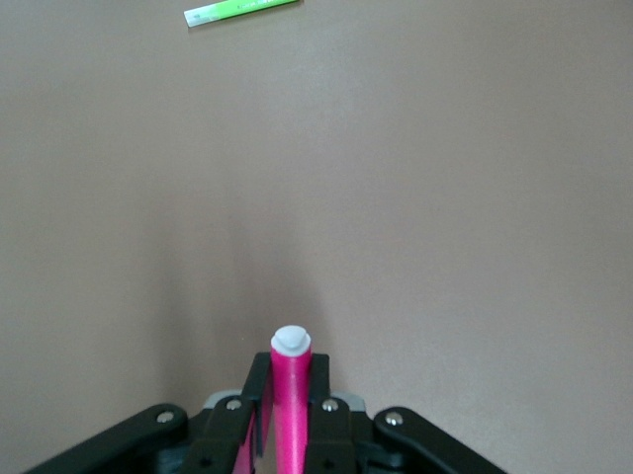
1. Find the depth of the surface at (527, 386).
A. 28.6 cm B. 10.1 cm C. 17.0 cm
A.
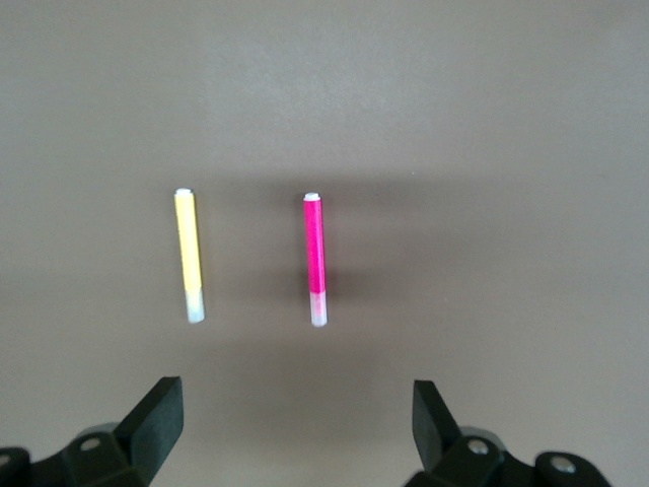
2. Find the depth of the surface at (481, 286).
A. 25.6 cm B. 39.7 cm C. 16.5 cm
B.
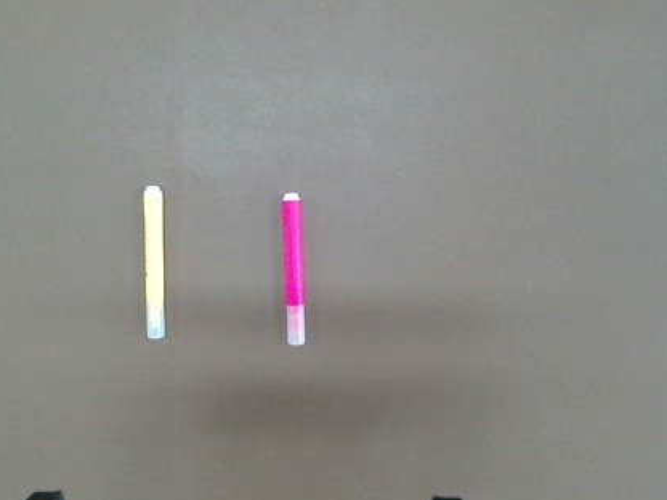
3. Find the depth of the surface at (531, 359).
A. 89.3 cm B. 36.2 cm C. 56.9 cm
C.
